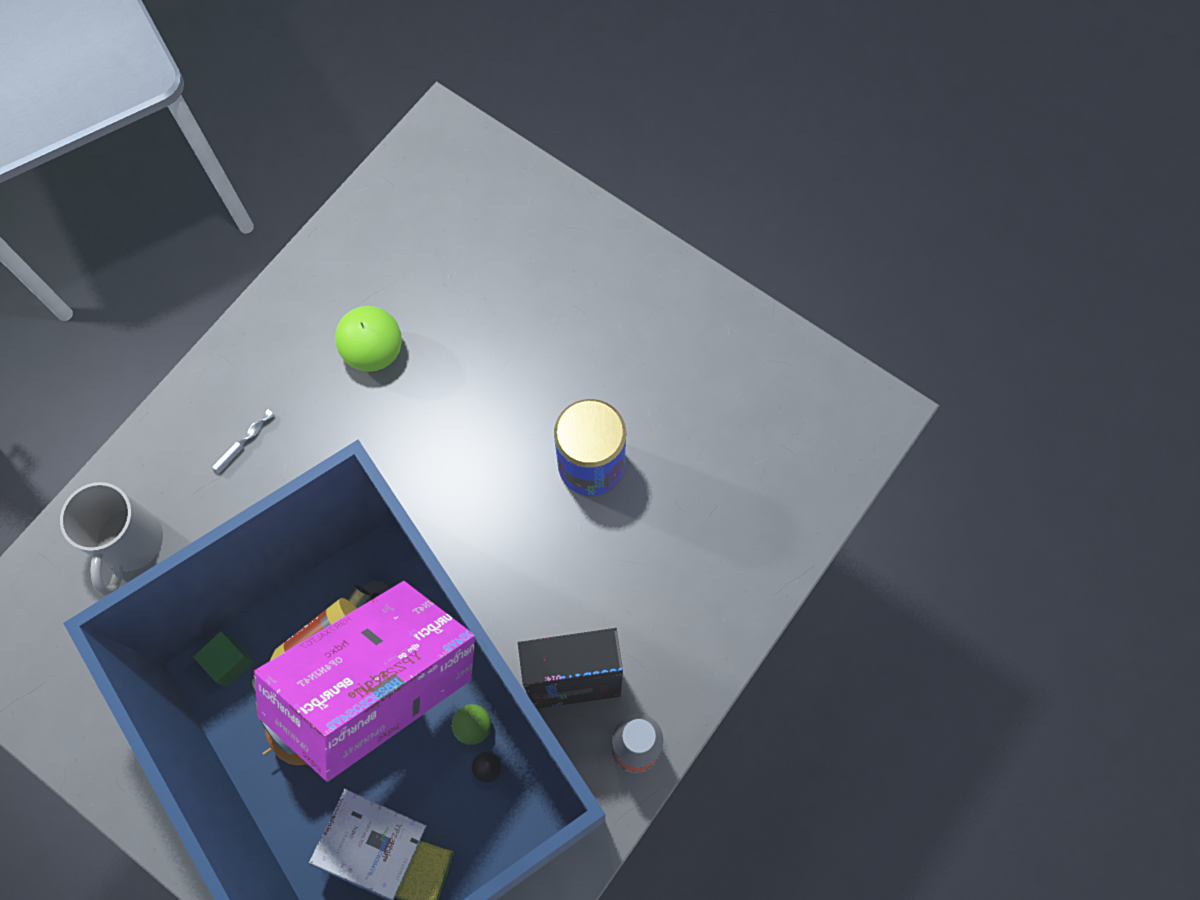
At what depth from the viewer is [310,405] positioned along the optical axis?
4.421ft

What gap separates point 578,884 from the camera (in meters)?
1.184

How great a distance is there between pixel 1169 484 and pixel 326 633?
1.722 m

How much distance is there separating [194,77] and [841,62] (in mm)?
1335

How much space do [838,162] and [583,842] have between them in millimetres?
1620

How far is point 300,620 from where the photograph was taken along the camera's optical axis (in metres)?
1.266

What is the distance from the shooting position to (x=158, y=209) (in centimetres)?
237.2

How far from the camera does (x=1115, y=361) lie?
7.410ft

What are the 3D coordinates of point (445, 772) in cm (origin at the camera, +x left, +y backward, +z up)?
(15.7, -121.6, -32.7)

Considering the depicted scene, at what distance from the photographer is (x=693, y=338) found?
54.00 inches

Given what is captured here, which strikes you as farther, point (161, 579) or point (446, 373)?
point (446, 373)

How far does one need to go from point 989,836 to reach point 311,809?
4.103ft

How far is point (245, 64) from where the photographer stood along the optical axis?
2.480 metres

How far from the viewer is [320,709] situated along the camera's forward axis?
3.125 feet

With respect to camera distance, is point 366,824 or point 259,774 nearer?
point 366,824

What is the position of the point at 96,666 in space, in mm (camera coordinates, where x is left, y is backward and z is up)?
(435, -1036, -187)

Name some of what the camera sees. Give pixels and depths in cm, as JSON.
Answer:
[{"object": "ball", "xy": [471, 724], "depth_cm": 119.2}]
